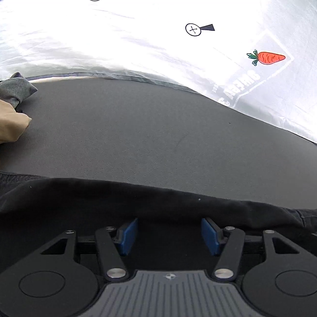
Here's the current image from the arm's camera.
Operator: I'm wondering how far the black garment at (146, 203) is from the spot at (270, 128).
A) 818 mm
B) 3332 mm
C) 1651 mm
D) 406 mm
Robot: D
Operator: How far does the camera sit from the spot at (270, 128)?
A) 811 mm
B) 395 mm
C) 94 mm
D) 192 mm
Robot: B
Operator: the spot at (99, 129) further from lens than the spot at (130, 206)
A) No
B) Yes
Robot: B
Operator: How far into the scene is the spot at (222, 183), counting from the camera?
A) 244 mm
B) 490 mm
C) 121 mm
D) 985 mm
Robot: A
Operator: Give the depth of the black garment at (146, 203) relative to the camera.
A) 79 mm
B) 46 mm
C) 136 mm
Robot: C
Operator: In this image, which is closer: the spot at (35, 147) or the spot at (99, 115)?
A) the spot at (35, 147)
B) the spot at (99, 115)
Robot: A
